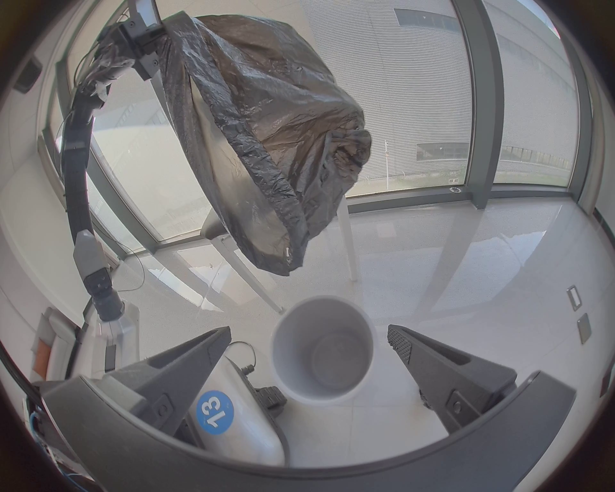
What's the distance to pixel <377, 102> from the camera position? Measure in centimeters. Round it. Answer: 57
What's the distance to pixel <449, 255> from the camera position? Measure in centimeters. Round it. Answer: 56
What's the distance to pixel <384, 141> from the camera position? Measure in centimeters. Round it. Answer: 70
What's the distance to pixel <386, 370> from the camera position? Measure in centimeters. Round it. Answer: 39
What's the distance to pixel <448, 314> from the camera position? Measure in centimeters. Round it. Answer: 42
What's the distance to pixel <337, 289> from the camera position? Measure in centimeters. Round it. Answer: 64
